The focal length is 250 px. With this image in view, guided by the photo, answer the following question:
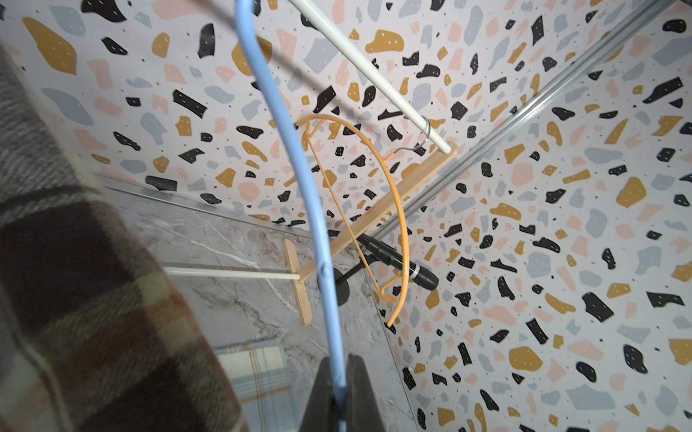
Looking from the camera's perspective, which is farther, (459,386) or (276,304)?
(459,386)

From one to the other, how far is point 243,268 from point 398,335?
53.3cm

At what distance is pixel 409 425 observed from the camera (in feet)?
2.032

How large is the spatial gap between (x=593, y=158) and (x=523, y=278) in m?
0.300

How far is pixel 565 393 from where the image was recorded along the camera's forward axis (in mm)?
527

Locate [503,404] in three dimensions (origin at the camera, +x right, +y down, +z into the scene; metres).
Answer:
(0.377, 0.422, 0.586)

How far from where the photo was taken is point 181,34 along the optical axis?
364 mm

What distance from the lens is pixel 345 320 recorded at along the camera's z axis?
0.669m

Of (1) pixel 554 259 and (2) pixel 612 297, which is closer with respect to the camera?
(2) pixel 612 297

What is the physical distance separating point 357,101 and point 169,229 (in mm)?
446

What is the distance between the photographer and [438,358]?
27.79 inches

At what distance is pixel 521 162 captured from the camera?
0.687 metres

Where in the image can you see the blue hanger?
[323, 265]

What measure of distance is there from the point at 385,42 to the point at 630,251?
0.627 metres

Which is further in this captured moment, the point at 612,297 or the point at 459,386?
the point at 459,386

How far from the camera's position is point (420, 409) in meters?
0.701

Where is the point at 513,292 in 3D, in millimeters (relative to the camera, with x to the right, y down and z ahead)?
(423, 182, 634)

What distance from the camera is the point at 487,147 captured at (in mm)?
736
